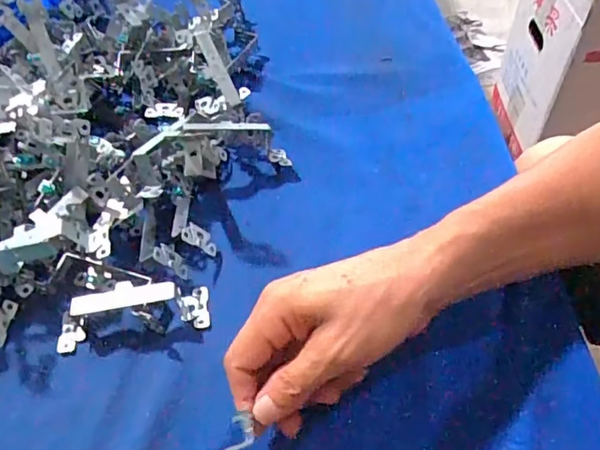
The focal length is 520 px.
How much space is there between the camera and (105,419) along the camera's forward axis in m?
0.336

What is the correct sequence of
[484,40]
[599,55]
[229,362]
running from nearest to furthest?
[229,362]
[599,55]
[484,40]

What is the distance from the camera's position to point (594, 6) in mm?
824

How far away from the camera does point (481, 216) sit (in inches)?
12.06

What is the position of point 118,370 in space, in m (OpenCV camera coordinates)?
(-0.124, 0.099, 0.353)

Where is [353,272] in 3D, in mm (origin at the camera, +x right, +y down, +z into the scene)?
(30, 26, 289)

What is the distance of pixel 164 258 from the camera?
364 millimetres

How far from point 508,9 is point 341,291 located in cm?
172.9

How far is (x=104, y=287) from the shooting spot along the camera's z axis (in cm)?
39.2

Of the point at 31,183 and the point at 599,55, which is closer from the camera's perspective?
the point at 31,183

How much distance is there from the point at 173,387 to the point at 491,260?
22.1 centimetres

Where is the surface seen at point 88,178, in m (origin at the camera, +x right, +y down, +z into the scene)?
(-0.168, -0.037, 0.412)

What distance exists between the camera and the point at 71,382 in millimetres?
351

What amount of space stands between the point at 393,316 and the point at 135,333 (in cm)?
19.0

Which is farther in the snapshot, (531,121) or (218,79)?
(531,121)

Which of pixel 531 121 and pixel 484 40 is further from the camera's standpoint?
pixel 484 40

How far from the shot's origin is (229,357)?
0.968 feet

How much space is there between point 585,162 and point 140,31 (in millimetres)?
373

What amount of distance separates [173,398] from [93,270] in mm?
119

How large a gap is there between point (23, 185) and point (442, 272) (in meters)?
0.339

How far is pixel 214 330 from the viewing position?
367 mm

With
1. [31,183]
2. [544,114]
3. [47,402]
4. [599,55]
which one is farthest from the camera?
[544,114]

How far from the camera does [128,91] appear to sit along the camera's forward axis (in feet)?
1.601
